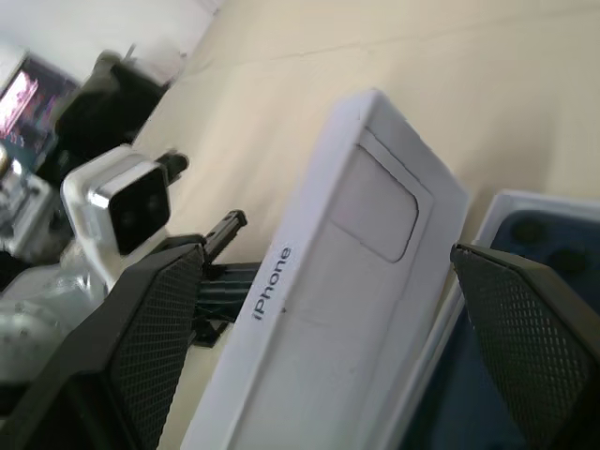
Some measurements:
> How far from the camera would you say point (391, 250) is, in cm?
14
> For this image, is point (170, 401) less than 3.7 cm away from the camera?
No
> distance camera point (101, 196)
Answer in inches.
7
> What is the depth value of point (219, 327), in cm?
23
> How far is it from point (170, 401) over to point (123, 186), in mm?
142
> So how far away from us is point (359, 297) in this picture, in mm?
130
